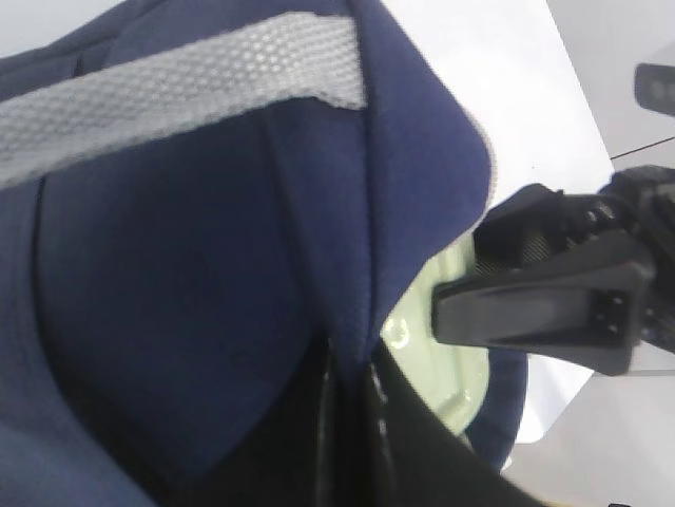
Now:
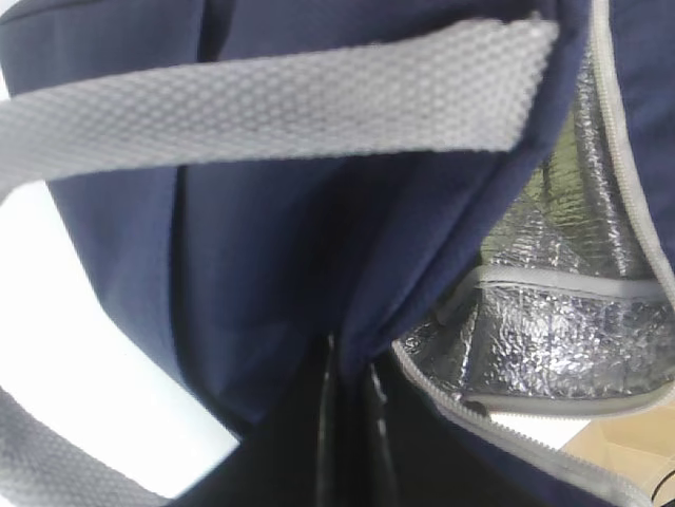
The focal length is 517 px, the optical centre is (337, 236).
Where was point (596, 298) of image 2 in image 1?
hidden
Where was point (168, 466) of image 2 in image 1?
out of view
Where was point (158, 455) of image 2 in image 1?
out of view
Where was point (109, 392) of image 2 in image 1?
out of view
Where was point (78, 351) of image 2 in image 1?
out of view
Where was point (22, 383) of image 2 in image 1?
out of view
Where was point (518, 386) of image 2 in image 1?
out of view
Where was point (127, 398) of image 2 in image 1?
out of view
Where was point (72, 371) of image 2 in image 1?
out of view
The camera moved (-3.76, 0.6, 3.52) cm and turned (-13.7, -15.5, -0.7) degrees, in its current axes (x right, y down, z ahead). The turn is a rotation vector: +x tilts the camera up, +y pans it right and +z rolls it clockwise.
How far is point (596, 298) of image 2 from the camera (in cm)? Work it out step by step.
Match in image 1: hidden, so can't triangulate
Depth ≈ 23.6 cm
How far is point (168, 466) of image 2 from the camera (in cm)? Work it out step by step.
Match in image 1: out of view, so can't triangulate
Depth ≈ 26.5 cm
